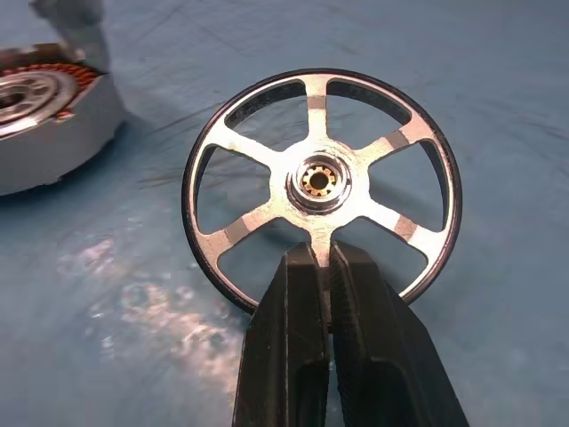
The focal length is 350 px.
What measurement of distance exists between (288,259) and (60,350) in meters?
0.094

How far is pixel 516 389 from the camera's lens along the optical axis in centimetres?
10.5

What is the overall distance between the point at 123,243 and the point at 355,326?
0.113 meters

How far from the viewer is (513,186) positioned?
156 mm

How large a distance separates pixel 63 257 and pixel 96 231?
0.64 inches

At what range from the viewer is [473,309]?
0.396ft

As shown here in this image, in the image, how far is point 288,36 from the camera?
256mm

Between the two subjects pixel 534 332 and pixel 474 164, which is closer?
pixel 534 332

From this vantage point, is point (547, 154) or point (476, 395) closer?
point (476, 395)

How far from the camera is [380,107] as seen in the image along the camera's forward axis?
10.8 centimetres

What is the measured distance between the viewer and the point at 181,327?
4.87 inches

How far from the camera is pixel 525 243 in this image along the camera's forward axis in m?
0.137

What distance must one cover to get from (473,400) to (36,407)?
13.4cm

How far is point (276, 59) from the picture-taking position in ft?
0.776

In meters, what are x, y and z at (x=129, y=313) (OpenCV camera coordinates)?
(-0.055, 0.035, 0.128)

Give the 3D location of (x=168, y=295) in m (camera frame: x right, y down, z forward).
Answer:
(-0.042, 0.029, 0.131)

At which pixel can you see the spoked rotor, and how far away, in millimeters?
(322, 185), 104 millimeters

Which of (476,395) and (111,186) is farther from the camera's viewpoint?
(111,186)
